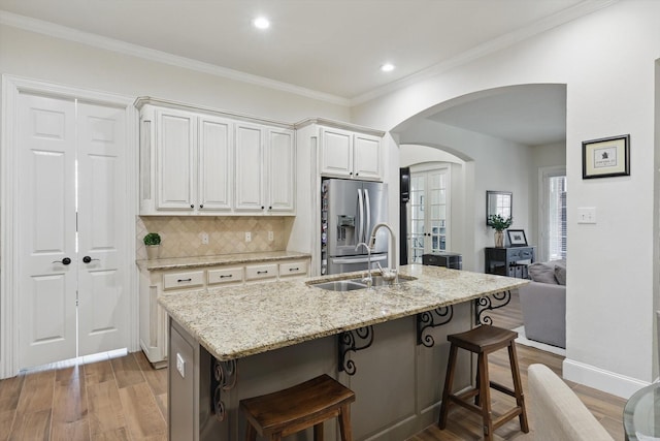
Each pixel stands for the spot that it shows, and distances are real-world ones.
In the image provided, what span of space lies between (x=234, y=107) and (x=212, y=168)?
2.94 feet

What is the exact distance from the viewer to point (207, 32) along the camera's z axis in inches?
127

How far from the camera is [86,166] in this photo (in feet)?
10.9

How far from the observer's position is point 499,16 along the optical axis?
2.96 m

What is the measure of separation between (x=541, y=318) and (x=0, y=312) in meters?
4.93

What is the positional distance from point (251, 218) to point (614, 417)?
11.9 ft

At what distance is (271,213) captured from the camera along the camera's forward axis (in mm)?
4125

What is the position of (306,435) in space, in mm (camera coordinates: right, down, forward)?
(-110, 1018, 1718)

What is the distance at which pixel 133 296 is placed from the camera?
3510 mm

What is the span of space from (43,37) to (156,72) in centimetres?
89

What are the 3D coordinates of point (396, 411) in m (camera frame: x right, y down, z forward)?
(0.38, 1.10, 2.09)

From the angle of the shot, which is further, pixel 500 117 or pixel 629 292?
pixel 500 117

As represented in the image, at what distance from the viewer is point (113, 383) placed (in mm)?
2848

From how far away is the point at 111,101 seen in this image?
3385mm

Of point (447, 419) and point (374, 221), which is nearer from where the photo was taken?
point (447, 419)

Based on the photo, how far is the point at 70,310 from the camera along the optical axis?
10.7 ft

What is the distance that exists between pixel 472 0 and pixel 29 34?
11.9 feet

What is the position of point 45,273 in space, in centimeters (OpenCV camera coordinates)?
(-247, 46, 315)

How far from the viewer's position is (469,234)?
671 centimetres

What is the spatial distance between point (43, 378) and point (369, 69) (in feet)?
13.8

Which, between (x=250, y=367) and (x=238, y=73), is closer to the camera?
(x=250, y=367)

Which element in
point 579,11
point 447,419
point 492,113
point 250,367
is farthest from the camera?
point 492,113

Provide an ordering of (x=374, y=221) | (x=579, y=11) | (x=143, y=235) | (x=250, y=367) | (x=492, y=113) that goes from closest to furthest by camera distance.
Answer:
(x=250, y=367) < (x=579, y=11) < (x=143, y=235) < (x=374, y=221) < (x=492, y=113)
